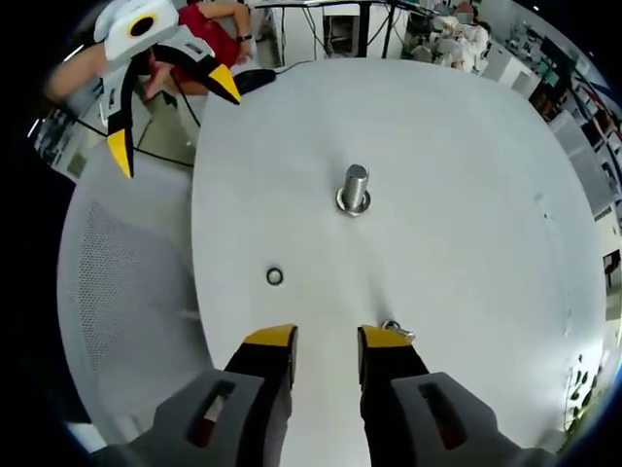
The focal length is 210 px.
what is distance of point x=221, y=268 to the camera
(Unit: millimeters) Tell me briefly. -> From where the picture was taken, point x=221, y=268 is about 215 mm away.
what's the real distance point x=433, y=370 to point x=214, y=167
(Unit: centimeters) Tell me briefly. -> Between point x=433, y=370 and point x=214, y=167, the distance is 38.3 cm.
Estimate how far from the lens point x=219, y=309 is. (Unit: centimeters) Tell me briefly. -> From where the picture was taken, point x=219, y=309 is about 20.1 cm away.
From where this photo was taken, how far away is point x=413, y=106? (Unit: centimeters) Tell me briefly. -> The camera is separated from point x=413, y=106 by 28.5 cm.
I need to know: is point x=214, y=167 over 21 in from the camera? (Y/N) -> N.
